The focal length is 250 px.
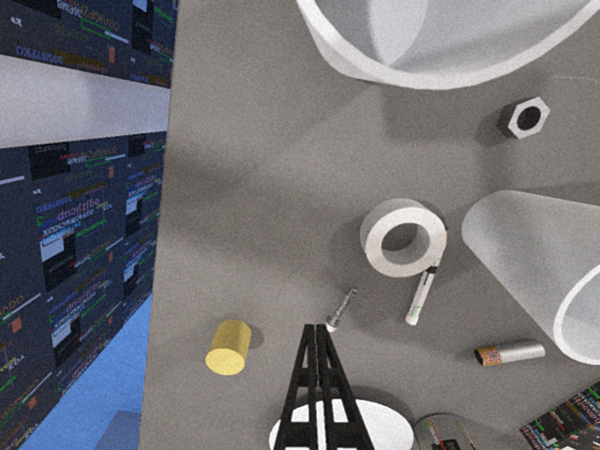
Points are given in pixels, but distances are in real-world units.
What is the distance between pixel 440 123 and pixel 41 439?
276.7 centimetres

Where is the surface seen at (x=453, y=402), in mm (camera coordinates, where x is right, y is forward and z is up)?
(162, 259, -187)

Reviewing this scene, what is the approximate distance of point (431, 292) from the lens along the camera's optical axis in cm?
20.1

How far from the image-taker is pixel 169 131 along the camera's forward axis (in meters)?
0.154

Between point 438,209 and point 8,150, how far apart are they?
51.1cm

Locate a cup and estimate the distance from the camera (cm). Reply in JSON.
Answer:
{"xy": [544, 262], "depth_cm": 11.0}

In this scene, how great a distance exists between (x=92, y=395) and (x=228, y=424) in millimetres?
1795

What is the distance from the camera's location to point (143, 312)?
1180 mm

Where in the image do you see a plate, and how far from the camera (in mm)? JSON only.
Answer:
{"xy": [376, 420], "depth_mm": 265}

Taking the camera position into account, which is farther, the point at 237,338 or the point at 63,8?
the point at 63,8

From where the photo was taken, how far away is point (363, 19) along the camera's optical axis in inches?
4.99

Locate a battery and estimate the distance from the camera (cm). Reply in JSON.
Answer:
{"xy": [509, 352], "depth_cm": 21.3}

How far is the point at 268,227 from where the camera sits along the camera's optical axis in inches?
7.06

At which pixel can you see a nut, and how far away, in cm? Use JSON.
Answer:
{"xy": [530, 121], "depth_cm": 14.5}

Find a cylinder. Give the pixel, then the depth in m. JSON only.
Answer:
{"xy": [229, 348], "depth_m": 0.190}

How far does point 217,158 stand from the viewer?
16.0cm

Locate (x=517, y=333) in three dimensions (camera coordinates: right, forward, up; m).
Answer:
(0.193, 0.219, -0.096)

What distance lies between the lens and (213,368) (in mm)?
198

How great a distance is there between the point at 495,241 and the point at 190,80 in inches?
7.81

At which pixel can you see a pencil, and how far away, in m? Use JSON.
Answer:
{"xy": [423, 290], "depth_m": 0.191}

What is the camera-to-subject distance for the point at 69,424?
5.123ft

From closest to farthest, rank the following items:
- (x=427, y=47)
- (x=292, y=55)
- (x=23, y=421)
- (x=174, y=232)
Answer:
(x=427, y=47) < (x=292, y=55) < (x=174, y=232) < (x=23, y=421)

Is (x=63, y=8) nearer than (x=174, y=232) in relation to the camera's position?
No
